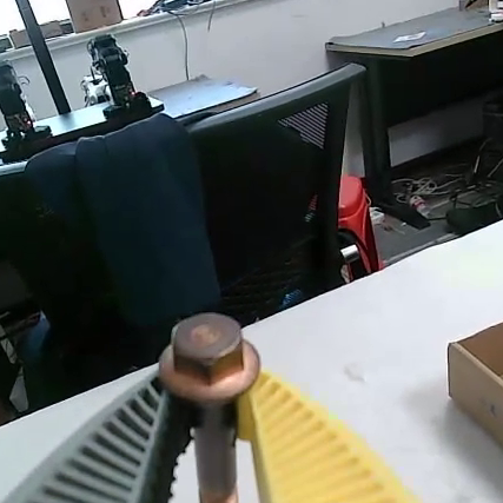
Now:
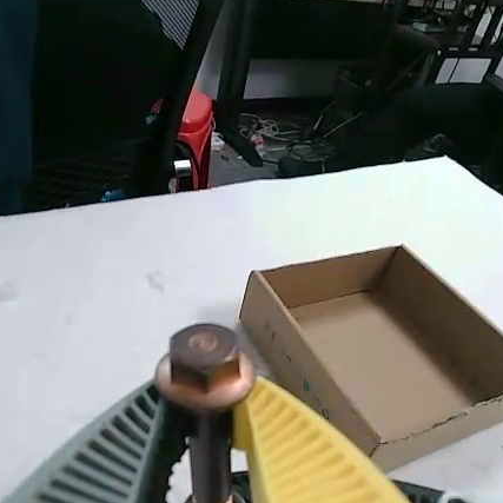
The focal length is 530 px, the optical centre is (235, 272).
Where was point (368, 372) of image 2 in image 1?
out of view
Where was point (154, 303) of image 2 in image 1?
[358, 396]
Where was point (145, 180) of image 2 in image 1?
[318, 275]
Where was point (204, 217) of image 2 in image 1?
[384, 299]
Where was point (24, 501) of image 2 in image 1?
on the gripper
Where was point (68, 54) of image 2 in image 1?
[228, 189]
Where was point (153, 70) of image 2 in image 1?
[301, 176]
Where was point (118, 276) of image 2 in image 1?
[316, 376]
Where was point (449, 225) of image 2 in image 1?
out of view
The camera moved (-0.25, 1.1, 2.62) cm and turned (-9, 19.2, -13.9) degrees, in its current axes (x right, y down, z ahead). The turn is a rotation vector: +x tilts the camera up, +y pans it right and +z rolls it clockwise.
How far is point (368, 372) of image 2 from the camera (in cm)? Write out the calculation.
In image 1: out of view, so can't triangulate
Depth ≈ 50.3 cm
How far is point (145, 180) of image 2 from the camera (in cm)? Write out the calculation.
In image 1: (318, 275)
Lens distortion: small
With the camera's turn undone = (318, 275) rotated by (9, -19.2, 13.9) degrees = (147, 189)
Shift in y = 189 - 180 = 9 px, too small to triangulate
Depth ≈ 101.1 cm
